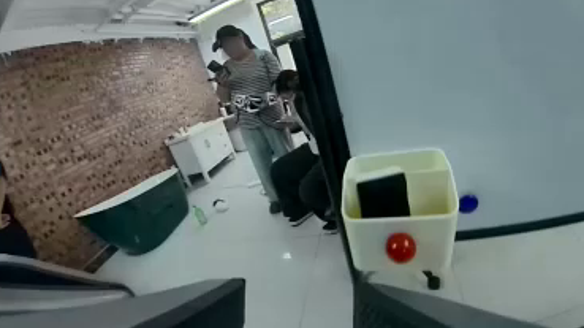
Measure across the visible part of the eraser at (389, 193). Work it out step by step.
True span ≈ 5.6 cm
Edges: (358, 196), (407, 192)
Apparent span = √((407 − 358)² + (196 − 192)²) = 49 px
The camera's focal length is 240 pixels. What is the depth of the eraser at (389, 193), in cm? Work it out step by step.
Depth = focal length × true span ÷ apparent span = 240 × 5.6 ÷ 49 = 27.4 cm
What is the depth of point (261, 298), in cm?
129.4
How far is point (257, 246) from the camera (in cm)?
174.1
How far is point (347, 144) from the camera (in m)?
0.296
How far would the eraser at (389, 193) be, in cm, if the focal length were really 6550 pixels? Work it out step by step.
Depth = focal length × true span ÷ apparent span = 6550 × 5.6 ÷ 49 = 748.6 cm
